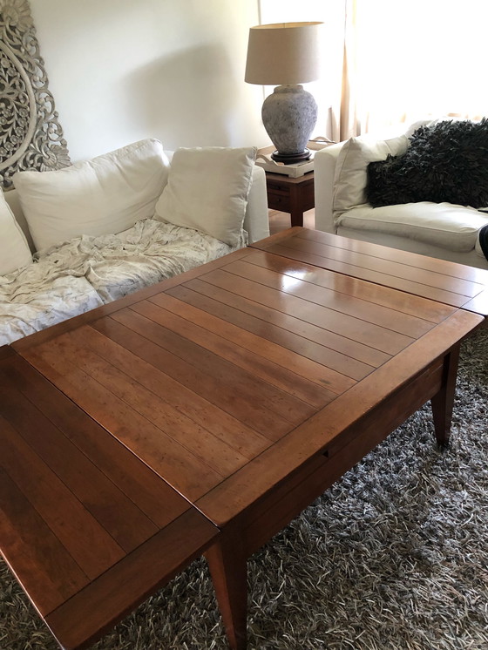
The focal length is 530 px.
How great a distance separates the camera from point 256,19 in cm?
347

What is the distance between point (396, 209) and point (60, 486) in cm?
205

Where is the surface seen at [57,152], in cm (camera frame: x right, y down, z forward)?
(-98, -91, 276)

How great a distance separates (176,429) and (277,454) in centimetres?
25

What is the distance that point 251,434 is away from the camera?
1.17m

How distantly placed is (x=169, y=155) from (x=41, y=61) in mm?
783

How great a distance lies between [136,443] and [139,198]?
1857 mm

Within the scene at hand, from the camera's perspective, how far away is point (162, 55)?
10.1 feet

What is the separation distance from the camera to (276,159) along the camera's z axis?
325 cm

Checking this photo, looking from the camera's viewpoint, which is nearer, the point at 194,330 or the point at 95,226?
the point at 194,330

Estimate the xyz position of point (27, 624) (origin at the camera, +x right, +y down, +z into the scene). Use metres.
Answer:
(-0.55, 0.75, 1.32)

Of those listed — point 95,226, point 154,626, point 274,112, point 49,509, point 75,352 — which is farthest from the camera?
point 274,112

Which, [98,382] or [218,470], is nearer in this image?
[218,470]

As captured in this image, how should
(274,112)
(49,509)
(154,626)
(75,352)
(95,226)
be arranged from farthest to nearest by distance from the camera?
(274,112) > (95,226) > (75,352) > (154,626) > (49,509)

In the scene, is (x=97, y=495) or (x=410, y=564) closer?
(x=97, y=495)

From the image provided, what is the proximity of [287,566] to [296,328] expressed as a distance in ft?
2.16

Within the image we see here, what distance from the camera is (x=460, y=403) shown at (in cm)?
191

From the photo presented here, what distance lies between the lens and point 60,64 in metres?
2.71

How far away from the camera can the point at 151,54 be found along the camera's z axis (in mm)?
3041

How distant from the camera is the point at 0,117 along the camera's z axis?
2.50 metres

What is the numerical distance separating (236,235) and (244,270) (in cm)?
65

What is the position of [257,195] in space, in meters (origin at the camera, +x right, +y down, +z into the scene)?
(0.07, -0.66, 2.67)

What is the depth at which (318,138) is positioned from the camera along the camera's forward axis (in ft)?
12.1
